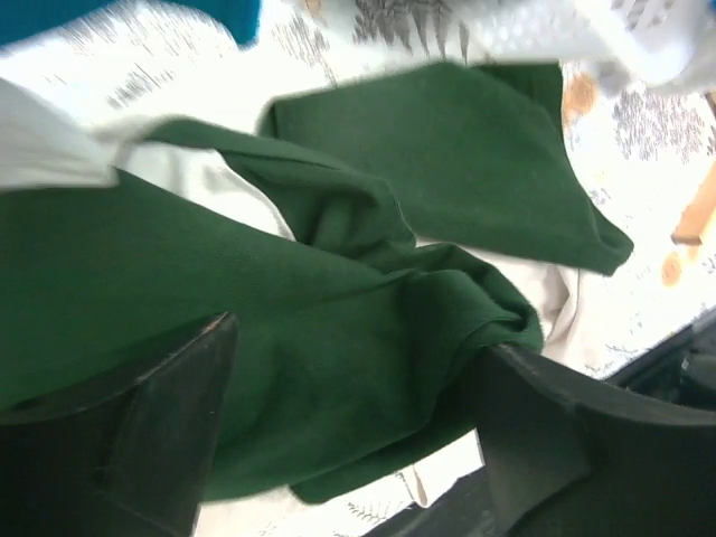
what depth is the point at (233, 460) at 139 millimetres.
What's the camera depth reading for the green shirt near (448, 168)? 234 millimetres.
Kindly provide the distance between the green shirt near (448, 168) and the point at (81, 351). 186 millimetres.
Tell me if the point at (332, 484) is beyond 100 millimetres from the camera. Yes.
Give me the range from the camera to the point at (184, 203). 148 millimetres.
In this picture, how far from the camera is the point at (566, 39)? 224 millimetres.
